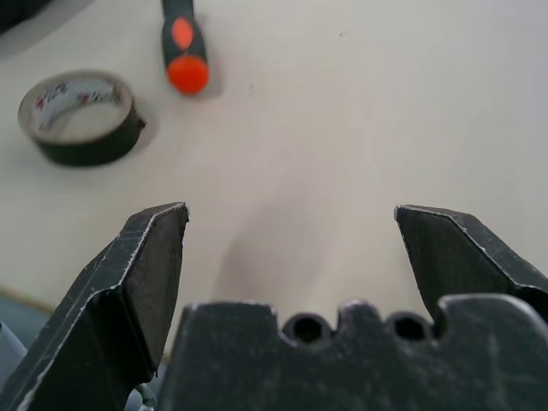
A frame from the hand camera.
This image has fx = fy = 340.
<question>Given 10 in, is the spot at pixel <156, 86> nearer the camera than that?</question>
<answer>yes</answer>
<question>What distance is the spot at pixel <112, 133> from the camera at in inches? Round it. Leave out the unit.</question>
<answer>6</answer>
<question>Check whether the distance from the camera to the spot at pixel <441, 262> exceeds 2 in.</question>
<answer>yes</answer>
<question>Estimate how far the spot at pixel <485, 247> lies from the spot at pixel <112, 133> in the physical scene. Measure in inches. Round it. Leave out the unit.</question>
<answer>6</answer>
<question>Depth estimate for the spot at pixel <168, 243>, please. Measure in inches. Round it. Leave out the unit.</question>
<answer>3</answer>
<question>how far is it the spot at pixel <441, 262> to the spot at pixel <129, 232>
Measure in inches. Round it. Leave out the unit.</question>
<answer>3</answer>
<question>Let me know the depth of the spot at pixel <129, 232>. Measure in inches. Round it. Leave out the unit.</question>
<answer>3</answer>
